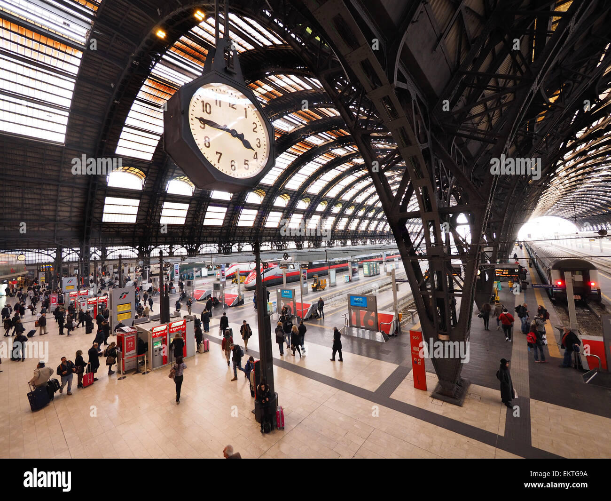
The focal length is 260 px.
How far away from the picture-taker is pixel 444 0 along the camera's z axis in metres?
4.90

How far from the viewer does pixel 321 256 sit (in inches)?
785

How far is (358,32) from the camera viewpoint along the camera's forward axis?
13.2 feet

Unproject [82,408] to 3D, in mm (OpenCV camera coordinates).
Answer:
(-6662, 4703, 7637)

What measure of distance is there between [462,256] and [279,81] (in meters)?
20.2

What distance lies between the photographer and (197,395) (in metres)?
8.09

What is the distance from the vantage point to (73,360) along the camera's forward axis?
36.8ft

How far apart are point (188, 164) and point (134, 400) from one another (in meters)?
9.04

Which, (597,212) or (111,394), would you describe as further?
(597,212)

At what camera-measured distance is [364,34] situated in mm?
4602

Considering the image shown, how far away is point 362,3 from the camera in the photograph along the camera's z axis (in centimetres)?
423

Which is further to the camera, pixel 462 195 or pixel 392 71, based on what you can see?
pixel 462 195

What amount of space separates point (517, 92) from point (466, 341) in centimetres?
686

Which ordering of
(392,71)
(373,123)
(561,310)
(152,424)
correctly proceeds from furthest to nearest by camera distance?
1. (561,310)
2. (373,123)
3. (152,424)
4. (392,71)

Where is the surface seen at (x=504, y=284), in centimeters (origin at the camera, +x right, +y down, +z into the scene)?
(2094, 357, 2695)

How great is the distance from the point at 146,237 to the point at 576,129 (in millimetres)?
38706

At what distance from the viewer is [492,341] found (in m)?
11.8

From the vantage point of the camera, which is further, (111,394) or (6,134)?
(6,134)

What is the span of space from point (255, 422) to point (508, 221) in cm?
2752

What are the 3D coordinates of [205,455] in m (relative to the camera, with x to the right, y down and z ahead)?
(-2.18, 4.46, 5.56)

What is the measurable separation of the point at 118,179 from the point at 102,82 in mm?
9527

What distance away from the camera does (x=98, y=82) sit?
18953mm

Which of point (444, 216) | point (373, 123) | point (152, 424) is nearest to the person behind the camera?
point (152, 424)
